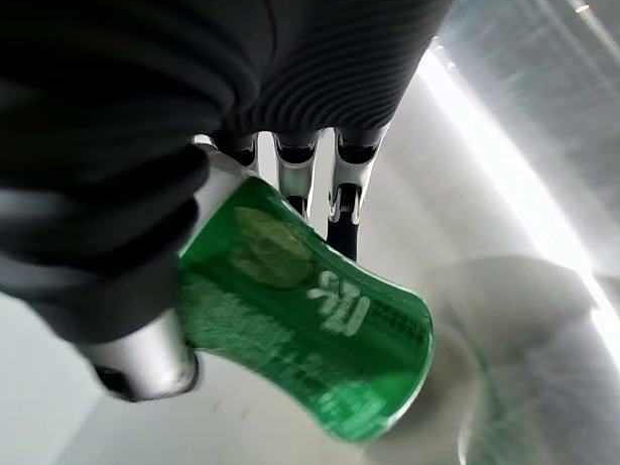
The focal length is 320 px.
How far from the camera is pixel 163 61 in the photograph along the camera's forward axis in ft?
0.148

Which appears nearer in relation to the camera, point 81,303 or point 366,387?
point 81,303

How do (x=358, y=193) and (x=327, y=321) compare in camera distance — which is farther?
(x=358, y=193)

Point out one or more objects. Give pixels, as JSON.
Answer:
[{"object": "green can", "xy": [306, 325]}]

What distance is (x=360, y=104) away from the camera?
0.086 metres

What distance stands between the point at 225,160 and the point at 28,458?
2.205 feet

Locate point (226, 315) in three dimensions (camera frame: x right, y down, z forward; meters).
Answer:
(-0.020, 0.020, 0.074)

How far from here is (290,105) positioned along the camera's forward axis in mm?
80

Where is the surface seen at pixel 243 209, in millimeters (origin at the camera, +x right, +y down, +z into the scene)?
(-16, -6, 78)

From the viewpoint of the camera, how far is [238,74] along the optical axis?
0.056 m

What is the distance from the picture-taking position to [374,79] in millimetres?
77

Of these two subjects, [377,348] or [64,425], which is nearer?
[377,348]

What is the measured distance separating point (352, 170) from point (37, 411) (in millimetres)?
686

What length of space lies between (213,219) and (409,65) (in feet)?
0.191

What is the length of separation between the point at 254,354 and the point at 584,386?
272 mm

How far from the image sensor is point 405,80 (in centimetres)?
8.4

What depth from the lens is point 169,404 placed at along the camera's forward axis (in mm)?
325

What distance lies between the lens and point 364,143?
0.111 metres
